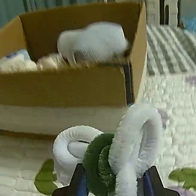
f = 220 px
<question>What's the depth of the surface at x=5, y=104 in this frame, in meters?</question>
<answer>About 0.231 meters from the camera.</answer>
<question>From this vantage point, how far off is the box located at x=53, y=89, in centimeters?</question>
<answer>The box located at x=53, y=89 sits about 20.4 centimeters away.</answer>
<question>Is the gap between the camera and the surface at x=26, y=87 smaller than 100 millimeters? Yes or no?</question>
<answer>No.</answer>
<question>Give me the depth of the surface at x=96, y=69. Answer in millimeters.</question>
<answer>About 183 millimeters.</answer>
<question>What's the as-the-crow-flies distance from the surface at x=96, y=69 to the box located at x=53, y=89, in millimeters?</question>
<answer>About 48 millimeters apart.</answer>
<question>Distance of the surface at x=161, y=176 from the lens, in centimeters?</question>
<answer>Close to 21.6 centimeters.</answer>
